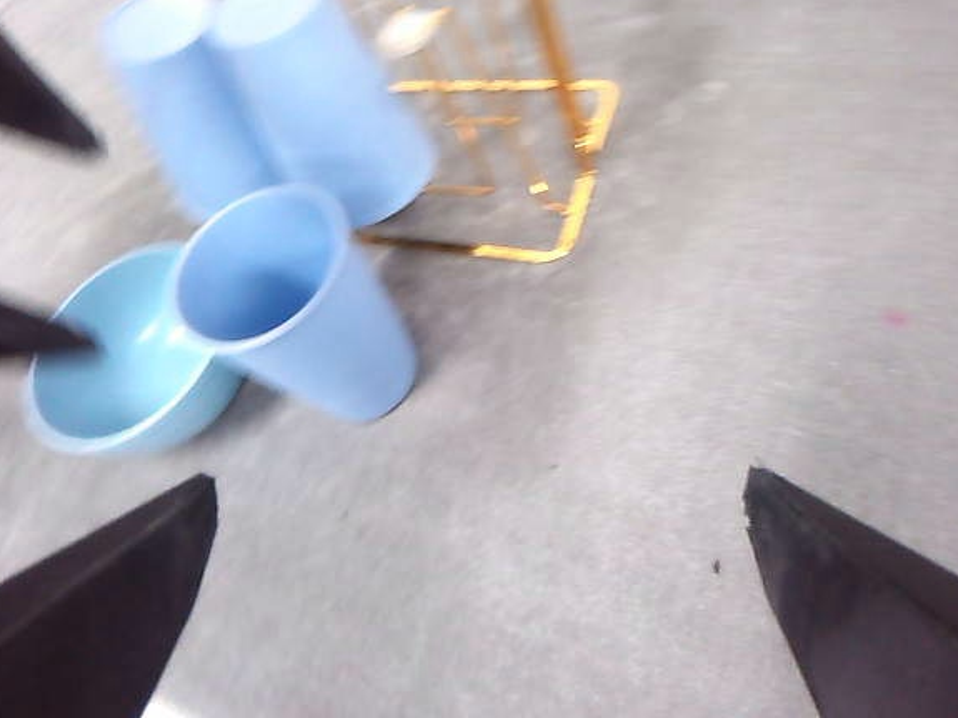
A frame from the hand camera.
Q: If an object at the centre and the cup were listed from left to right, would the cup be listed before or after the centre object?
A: before
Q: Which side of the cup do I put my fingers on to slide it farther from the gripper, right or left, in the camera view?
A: right
